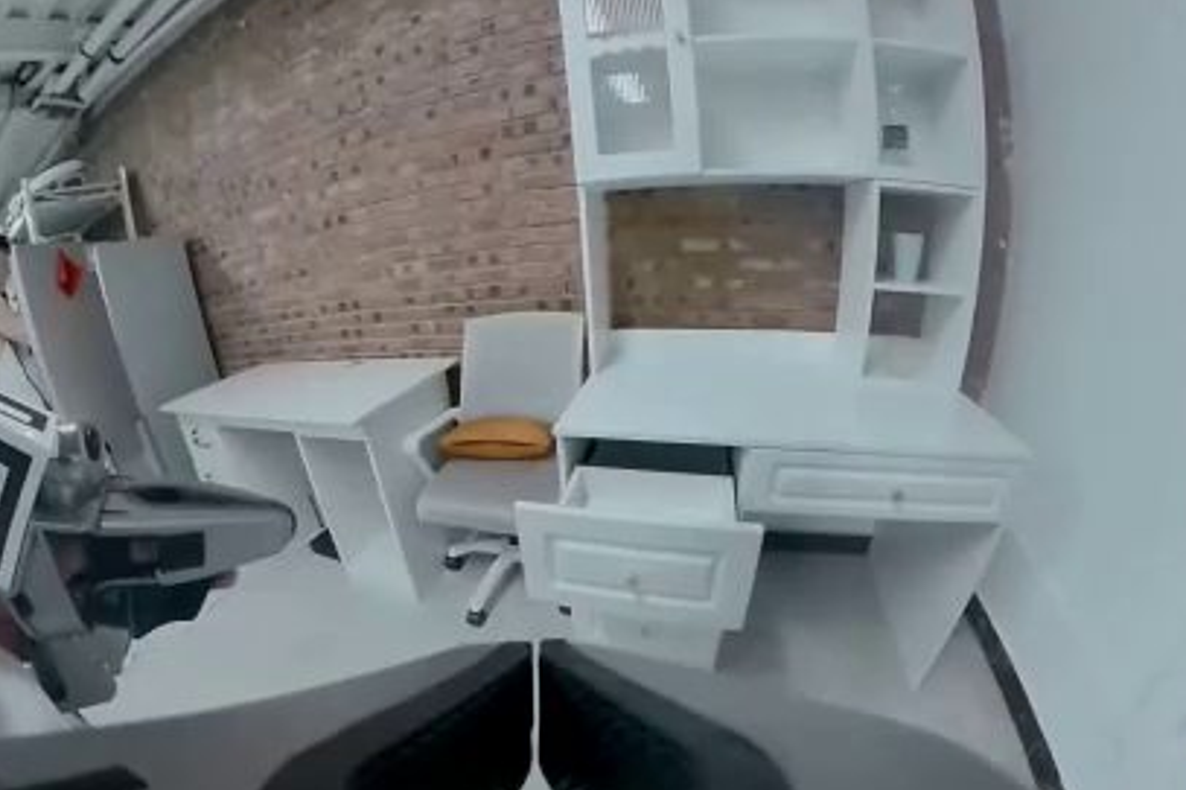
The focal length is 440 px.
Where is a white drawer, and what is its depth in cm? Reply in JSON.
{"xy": [598, 552], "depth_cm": 68.0}
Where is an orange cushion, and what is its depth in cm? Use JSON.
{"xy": [482, 435], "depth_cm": 141.6}
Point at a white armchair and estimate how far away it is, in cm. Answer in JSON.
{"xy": [520, 365], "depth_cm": 148.1}
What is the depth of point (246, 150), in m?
1.562
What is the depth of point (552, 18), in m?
1.061
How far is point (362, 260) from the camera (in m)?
1.617
